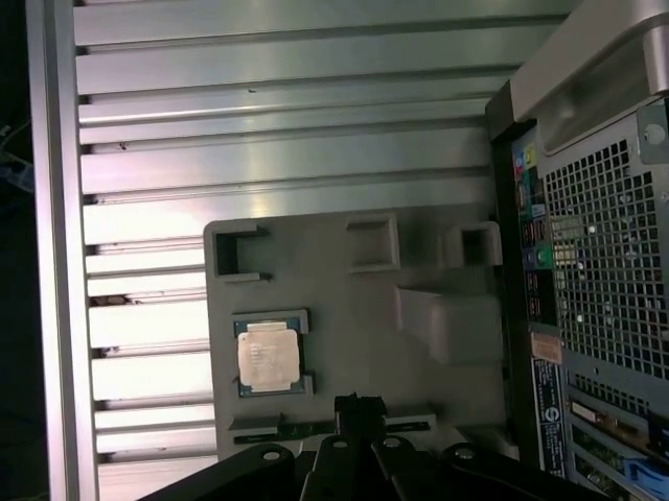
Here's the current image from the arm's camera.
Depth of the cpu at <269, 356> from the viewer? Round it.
0.29 metres.
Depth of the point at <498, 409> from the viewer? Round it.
0.31 metres.
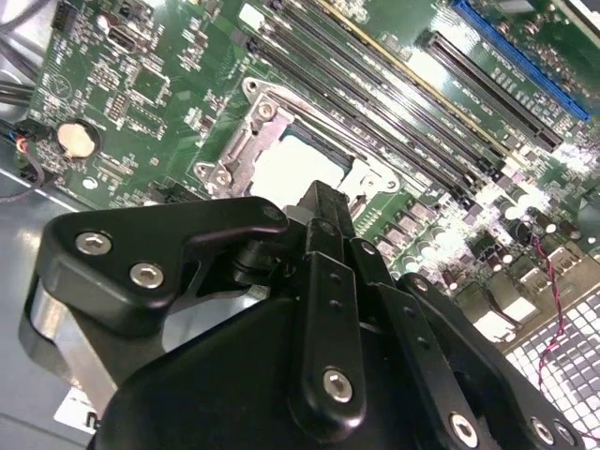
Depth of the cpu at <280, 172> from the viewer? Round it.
0.21 metres.
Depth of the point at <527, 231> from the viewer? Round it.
0.22 metres.
